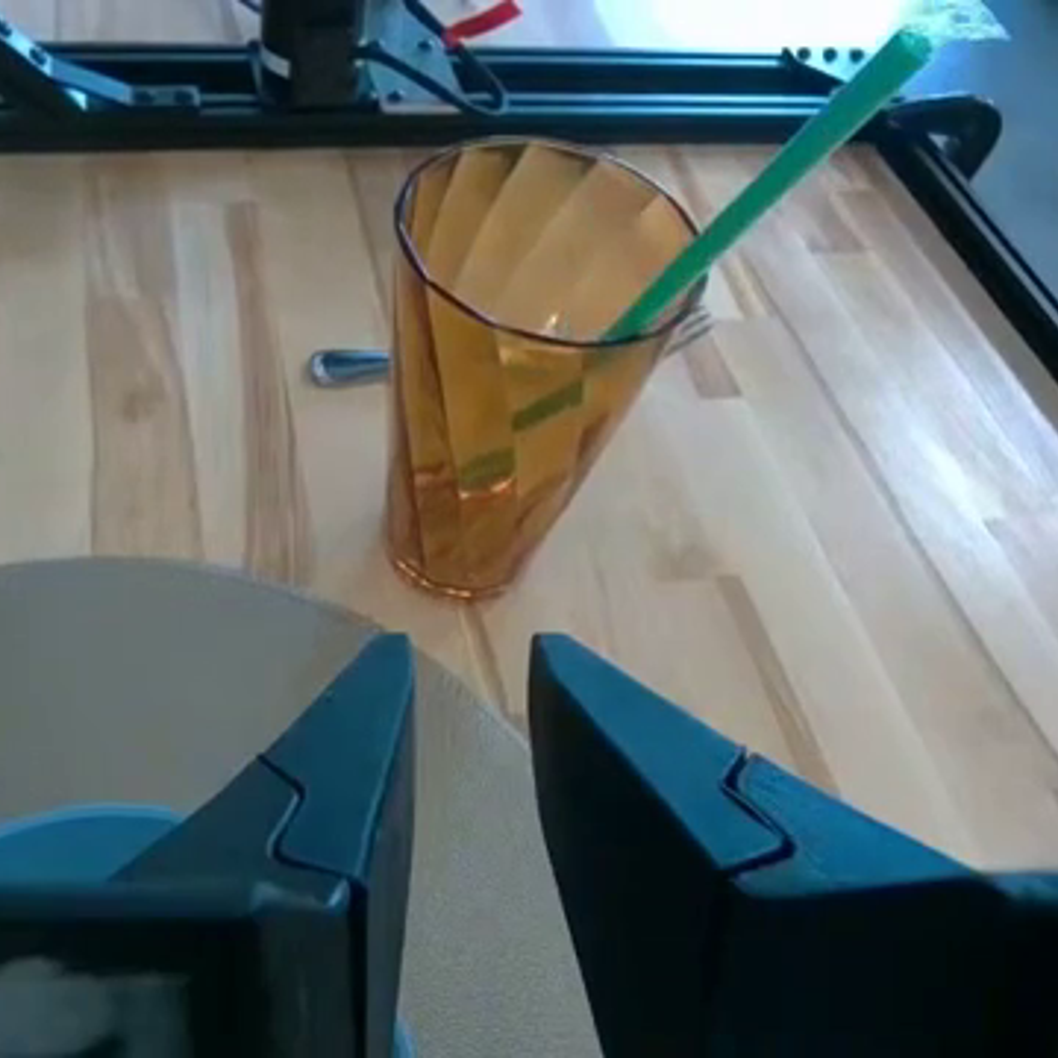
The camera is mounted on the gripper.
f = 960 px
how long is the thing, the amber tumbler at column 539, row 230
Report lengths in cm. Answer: Approximately 13.1 cm.
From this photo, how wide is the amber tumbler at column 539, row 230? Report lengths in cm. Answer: Probably around 7.5 cm.
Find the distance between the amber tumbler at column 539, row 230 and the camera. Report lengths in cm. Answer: 31.5 cm from the camera.
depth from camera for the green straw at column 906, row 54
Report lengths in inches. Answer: Roughly 8.2 in.
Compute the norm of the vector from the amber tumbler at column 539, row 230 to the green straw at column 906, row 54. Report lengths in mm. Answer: I get 125 mm.
